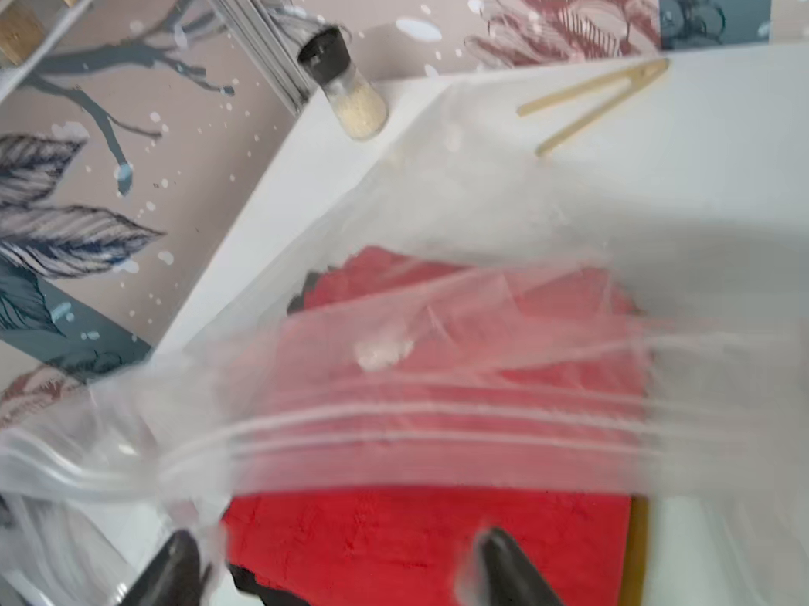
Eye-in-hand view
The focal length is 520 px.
The red cloth at (367, 552) is located 10 inches from the end effector's fingertips.
